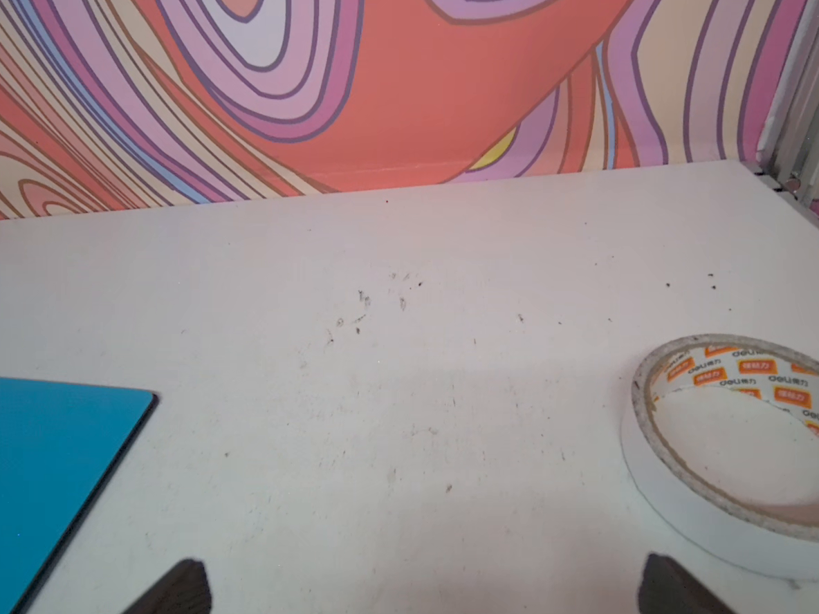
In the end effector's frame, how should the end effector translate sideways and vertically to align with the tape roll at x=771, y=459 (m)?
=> Right 0.143 m; down 0.045 m.
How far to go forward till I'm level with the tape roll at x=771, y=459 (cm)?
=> Roughly 8.0 cm.
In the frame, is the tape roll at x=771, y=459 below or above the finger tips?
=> Above.
